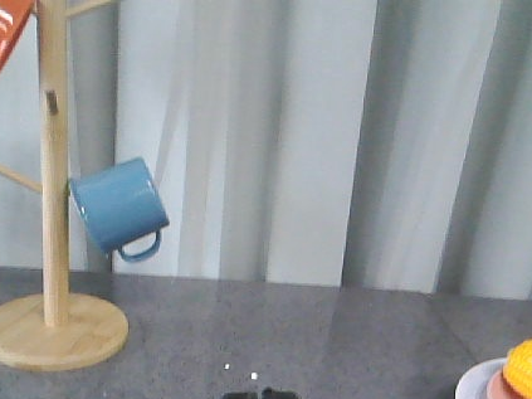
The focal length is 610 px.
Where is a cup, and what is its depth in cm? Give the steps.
Position in the image: (117, 200)
Opposite edges: (86, 228), (159, 199)
Apparent size = √((159 − 86)² + (228 − 199)²) = 79 px
True size ≈ 6.6 cm
Depth = focal length × true size ÷ apparent size = 610 × 6.6 ÷ 79 = 51.0 cm
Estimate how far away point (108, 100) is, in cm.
68.6
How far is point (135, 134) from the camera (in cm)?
67.6
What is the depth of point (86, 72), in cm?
66.9
